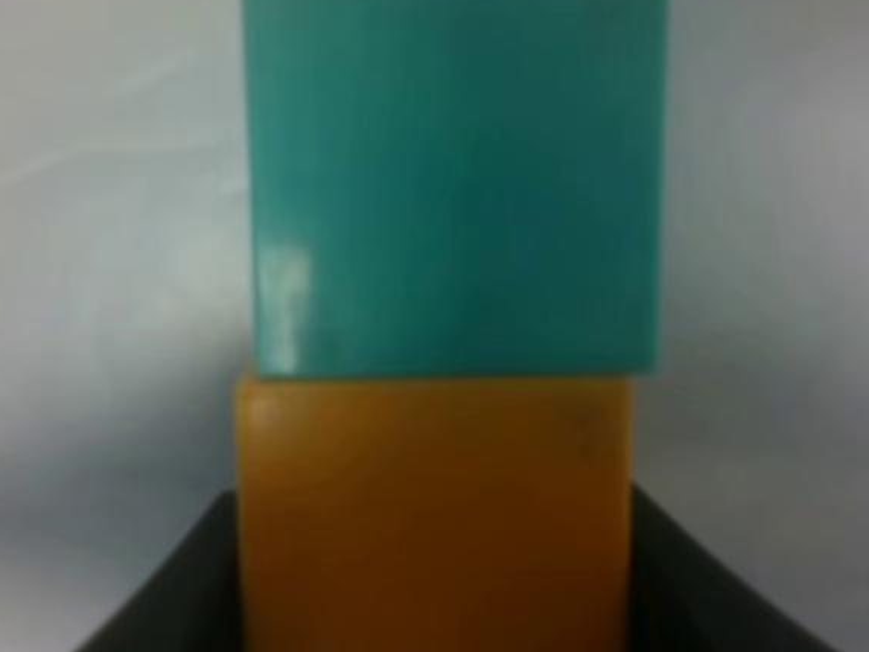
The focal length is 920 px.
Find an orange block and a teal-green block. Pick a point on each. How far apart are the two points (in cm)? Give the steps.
Orange block: at (431, 520), depth ≈ 9.7 cm
Teal-green block: at (454, 119), depth ≈ 9.2 cm
Gap in the image plane ≈ 4.1 cm
Depth gap = 9.7 − 9.2 = 0.5 cm
Total distance = √(gap in the image plane² + depth gap²) = √(4.1² + 0.5²) = 4.1 cm
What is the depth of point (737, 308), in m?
0.129
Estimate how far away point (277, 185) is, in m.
0.092
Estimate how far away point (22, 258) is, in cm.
13.0
